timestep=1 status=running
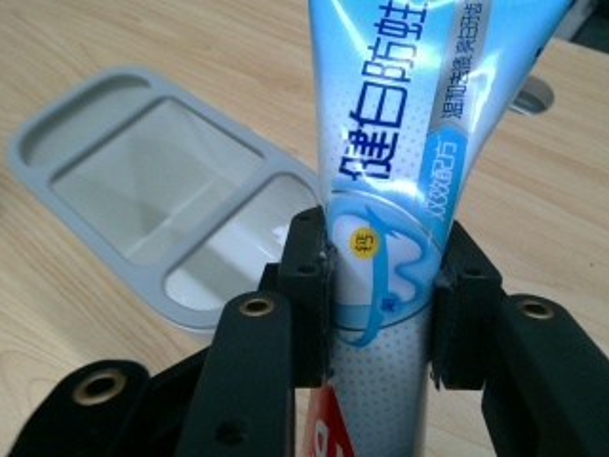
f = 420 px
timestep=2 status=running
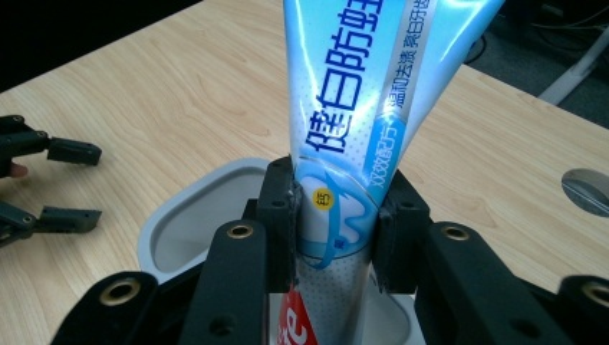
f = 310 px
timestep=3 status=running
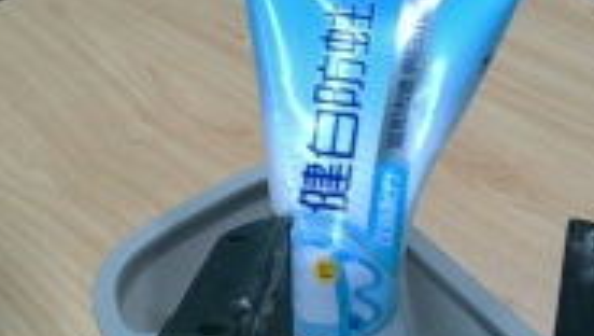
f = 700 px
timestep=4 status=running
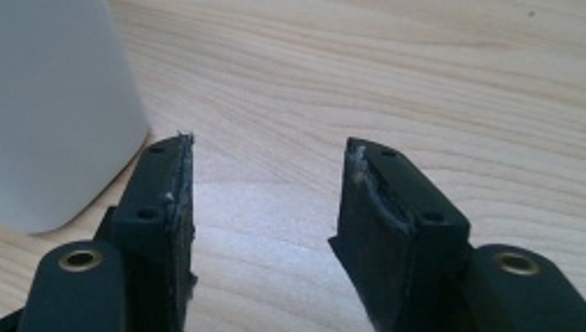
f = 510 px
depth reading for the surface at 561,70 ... 8 inches
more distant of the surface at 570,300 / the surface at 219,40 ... the surface at 219,40
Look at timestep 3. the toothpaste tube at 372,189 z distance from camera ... 5 inches
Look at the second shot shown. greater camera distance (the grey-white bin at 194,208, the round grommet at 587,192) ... the round grommet
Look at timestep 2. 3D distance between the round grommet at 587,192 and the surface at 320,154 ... 12 inches
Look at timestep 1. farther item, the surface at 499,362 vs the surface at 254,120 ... the surface at 254,120
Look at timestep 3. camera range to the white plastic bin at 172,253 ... 8 inches
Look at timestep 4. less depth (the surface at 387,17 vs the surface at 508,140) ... the surface at 508,140
